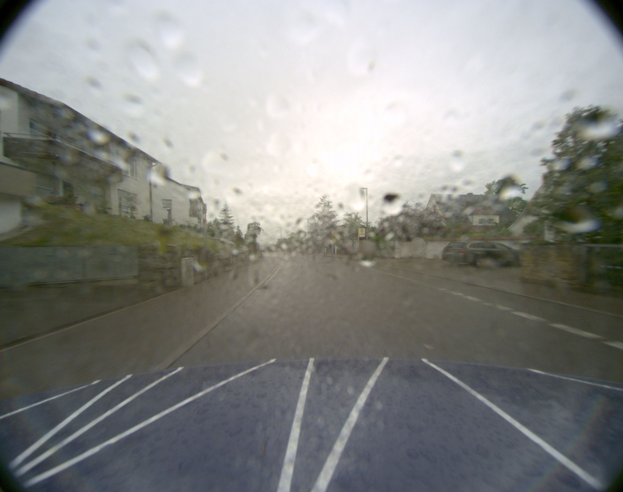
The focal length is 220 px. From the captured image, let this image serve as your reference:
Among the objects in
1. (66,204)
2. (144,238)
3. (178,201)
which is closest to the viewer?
(144,238)

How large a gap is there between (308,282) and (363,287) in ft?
9.03

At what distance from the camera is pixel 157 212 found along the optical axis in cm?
3000

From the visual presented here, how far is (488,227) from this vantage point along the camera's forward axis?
33485 mm

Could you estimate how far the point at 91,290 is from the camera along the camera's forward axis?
656 centimetres

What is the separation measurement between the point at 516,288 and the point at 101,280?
12.9 metres

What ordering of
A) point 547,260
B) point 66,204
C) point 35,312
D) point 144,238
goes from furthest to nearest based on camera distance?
point 66,204 > point 144,238 > point 547,260 > point 35,312

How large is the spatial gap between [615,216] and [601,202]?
62cm

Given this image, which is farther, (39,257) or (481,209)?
(481,209)

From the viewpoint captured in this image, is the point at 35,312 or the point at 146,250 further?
the point at 146,250

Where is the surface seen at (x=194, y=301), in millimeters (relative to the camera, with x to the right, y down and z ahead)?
(-3547, 1595, 6542)

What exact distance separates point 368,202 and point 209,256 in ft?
64.9

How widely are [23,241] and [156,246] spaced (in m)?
3.32

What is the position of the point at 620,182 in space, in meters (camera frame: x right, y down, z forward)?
(9.53, -2.05, 6.77)

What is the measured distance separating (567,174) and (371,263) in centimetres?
1211

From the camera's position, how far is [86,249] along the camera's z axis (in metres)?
6.94

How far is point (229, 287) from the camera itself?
29.3 feet

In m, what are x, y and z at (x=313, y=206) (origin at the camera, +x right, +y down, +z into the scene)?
(0.28, -10.48, 55.01)

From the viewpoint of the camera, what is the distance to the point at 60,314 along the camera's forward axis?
483 centimetres

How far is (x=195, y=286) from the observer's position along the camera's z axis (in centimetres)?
857

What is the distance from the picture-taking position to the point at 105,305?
5528mm

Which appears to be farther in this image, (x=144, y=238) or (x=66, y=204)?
(x=66, y=204)

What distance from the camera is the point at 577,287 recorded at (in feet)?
20.5
